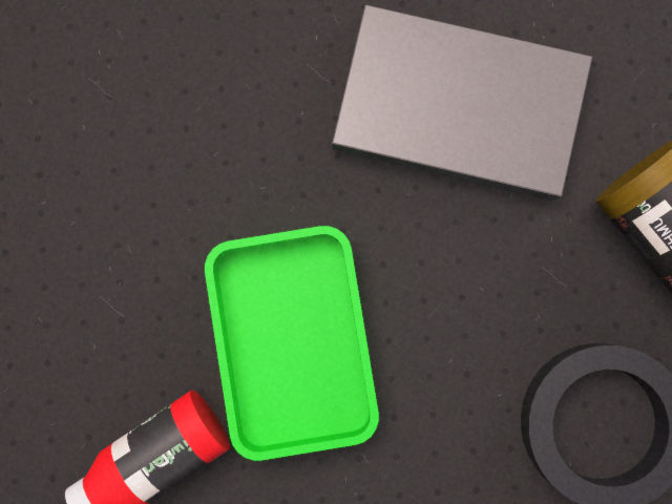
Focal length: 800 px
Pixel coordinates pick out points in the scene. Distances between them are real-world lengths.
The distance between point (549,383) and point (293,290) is 7.1 inches.
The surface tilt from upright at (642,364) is 90 degrees.
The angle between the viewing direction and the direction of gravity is 4 degrees.
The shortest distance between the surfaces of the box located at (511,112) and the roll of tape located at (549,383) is 4.0 inches.
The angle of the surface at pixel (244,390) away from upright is 90 degrees.
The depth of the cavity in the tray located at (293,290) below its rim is 0.9 inches.
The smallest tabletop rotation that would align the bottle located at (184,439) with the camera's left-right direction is 34 degrees.
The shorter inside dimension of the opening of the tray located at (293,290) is 3.4 inches.
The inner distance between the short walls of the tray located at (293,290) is 5.3 inches.
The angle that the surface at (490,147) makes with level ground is 0 degrees.
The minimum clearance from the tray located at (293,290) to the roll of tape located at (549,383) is 3.9 inches.
